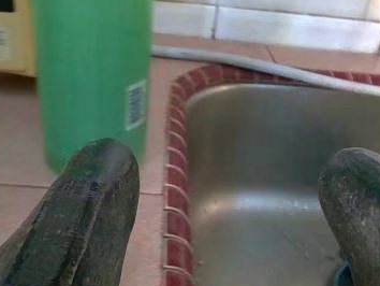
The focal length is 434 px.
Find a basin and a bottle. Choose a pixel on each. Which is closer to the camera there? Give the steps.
Basin: at (283, 204), depth ≈ 46.0 cm
Bottle: at (93, 32), depth ≈ 19.8 cm
Compare the depths: 19.8 < 46.0
Closer: bottle
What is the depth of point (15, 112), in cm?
29.2
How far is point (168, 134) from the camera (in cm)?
29.1
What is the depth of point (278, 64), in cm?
43.3
